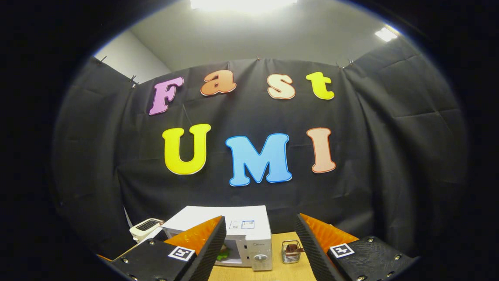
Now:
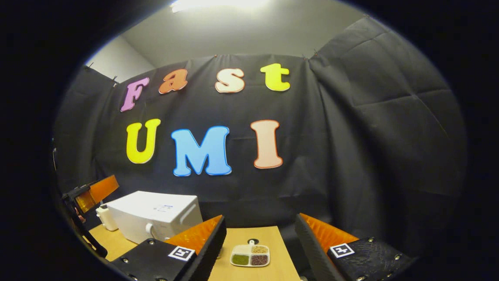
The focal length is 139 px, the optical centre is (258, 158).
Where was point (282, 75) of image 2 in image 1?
[326, 84]
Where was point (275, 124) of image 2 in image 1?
[328, 131]
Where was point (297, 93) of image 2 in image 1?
[341, 102]
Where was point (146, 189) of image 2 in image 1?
[196, 202]
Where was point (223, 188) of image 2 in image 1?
[283, 194]
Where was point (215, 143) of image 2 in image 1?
[275, 150]
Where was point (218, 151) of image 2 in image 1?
[278, 158]
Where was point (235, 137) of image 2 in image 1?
[293, 144]
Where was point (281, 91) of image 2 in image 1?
[328, 99]
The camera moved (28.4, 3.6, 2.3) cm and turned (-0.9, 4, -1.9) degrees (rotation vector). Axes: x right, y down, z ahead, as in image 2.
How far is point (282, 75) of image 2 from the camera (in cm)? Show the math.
Same point in image 1: (326, 84)
Lens distortion: too large to triangulate
Estimated depth ≈ 78.8 cm
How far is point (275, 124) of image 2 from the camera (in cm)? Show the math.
Same point in image 1: (328, 131)
Lens distortion: too large to triangulate
Estimated depth ≈ 78.3 cm
